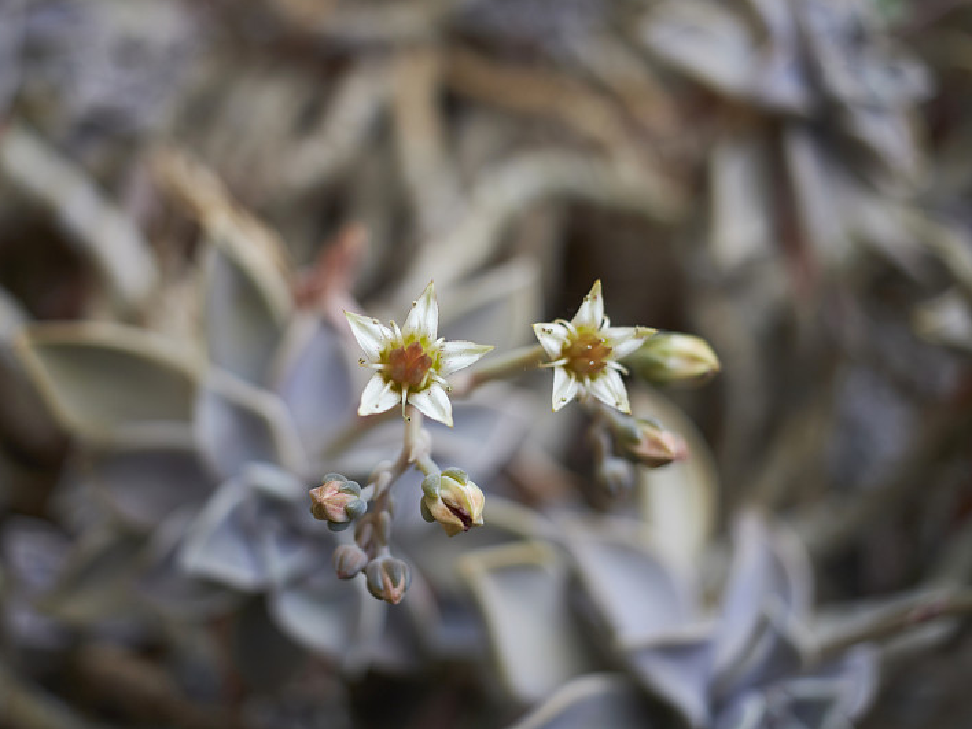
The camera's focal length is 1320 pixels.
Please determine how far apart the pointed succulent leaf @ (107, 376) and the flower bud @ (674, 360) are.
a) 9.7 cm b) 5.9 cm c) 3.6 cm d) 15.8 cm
a) 9.7 cm
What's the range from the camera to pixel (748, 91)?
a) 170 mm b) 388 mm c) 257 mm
c) 257 mm
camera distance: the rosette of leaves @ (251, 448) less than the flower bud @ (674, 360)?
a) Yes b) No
b) No
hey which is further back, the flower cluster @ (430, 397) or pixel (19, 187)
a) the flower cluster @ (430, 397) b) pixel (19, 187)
b) pixel (19, 187)
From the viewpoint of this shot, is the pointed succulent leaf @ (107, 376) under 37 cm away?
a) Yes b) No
a) Yes
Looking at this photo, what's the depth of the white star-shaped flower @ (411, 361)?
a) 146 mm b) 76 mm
a) 146 mm
